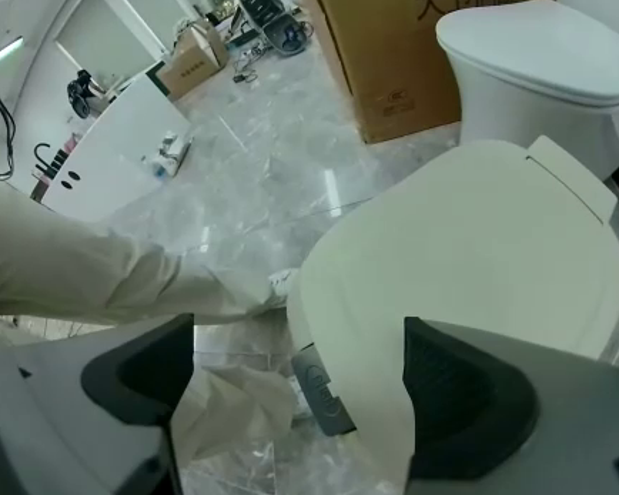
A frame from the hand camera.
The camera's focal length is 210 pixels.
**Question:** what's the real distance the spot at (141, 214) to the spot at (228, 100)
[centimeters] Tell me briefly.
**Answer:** Between the spot at (141, 214) and the spot at (228, 100), the distance is 107.4 cm.

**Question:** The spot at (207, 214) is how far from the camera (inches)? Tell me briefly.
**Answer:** The depth of the spot at (207, 214) is 34.6 in.

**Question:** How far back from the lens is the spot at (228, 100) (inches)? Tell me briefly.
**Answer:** Seen from the camera, the spot at (228, 100) lies at a depth of 54.0 in.

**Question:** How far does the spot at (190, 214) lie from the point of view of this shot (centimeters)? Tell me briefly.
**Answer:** The z-distance from the camera to the spot at (190, 214) is 92.5 cm.

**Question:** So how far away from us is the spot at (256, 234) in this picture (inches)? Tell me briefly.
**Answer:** The depth of the spot at (256, 234) is 29.1 in.

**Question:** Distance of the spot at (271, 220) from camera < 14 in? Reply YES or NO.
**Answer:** NO

